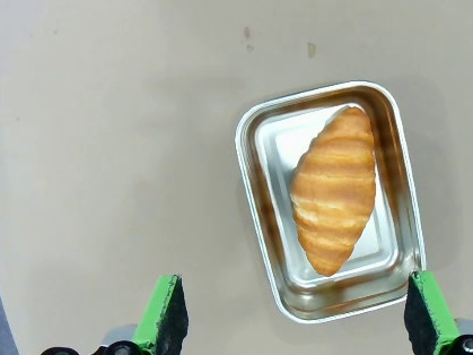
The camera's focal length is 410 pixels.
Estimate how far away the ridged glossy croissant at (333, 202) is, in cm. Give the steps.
Actual span: about 13.1 cm
Opposite edges: (333, 119), (333, 273)
Apparent span = 273 - 119 = 154 px
Depth = focal length * actual span / apparent span = 410 * 13.1 / 154 = 34.9 cm
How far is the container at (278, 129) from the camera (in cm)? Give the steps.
Actual span: about 20.4 cm
Opposite edges: (308, 90), (359, 313)
Apparent span = sqrt((359 - 308)^2 + (313 - 90)^2) = 229 px
Depth = focal length * actual span / apparent span = 410 * 20.4 / 229 = 36.5 cm
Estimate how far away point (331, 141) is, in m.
0.332
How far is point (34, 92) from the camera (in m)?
0.350
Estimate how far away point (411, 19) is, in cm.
34.2
